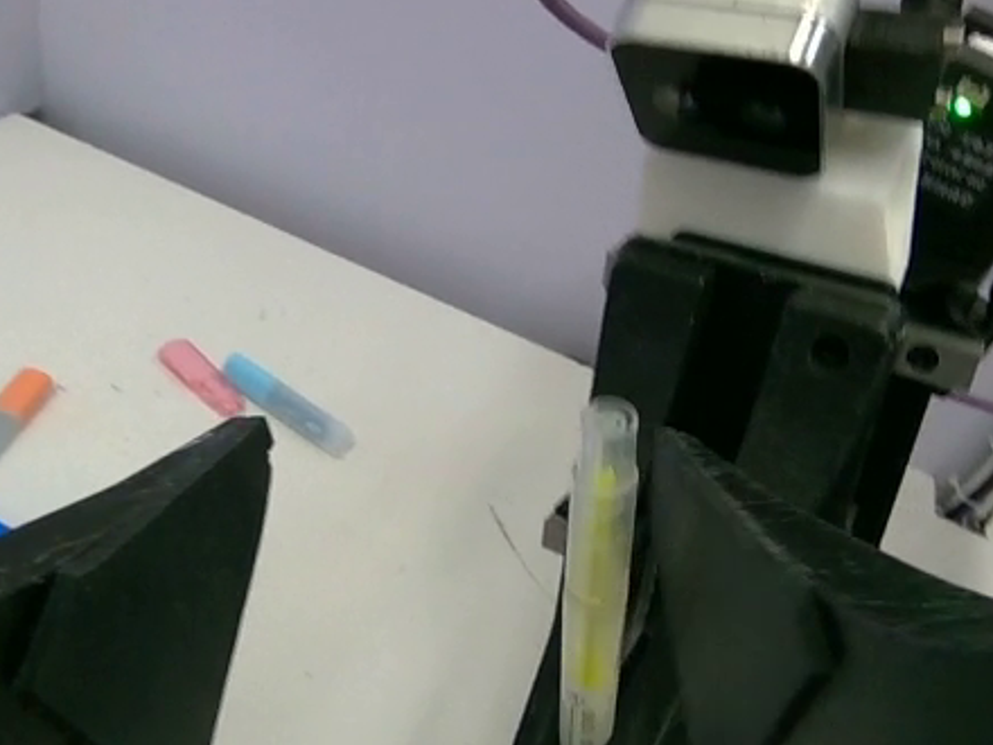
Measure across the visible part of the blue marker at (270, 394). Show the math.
True span ≈ 11.7 cm
Edge pixels: (226, 363), (348, 449)
Apparent span = √((348 − 226)² + (449 − 363)²) = 149 px
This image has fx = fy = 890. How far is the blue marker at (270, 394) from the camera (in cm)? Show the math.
Distance from the camera = focal length × true span ÷ apparent span = 890 × 11.7 ÷ 149 = 69.9 cm
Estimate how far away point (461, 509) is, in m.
0.649
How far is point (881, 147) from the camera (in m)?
0.174
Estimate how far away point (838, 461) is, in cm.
16.8
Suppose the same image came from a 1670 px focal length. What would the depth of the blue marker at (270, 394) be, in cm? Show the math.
Distance from the camera = focal length × true span ÷ apparent span = 1670 × 11.7 ÷ 149 = 131.1 cm
